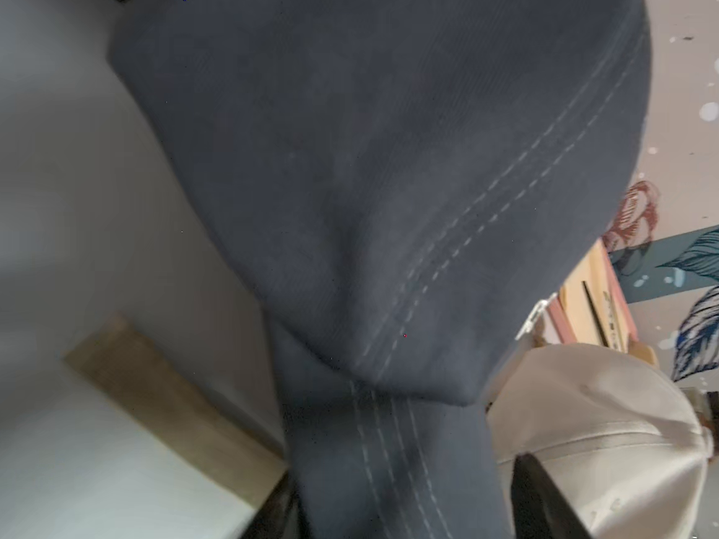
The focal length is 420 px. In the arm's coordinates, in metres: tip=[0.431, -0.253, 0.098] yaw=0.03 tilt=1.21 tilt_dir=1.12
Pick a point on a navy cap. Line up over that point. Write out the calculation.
Navy cap: at (384, 144)
Going straight down, the gripper lands at: (225, 479)
Error right in the picture ≈ -0.045 m (measured in the arm's xy plane; from this camera angle, the point appears right of the landing spot)
Error up in the picture ≈ 0.044 m
Picture right, in the arm's axes = (cos(yaw), sin(yaw)) = (cos(0.03), sin(0.03)) = (1.000, 0.030)
Picture up, in the arm's axes = (-sin(yaw), cos(yaw)) = (-0.030, 1.000)
Move = error right × picture right + error up × picture up = -0.045 × (1.000, 0.030) + 0.044 × (-0.030, 1.000) = (-0.046, 0.043) m
New position = tip + move = (0.431, -0.253) + (-0.046, 0.043) = (0.385, -0.210) m
Length of the move = √((-0.046)² + 0.043²) = 0.063 m
Lined up to begin with (within 0.02 m)? 0.063 ≥ 0.02, so no
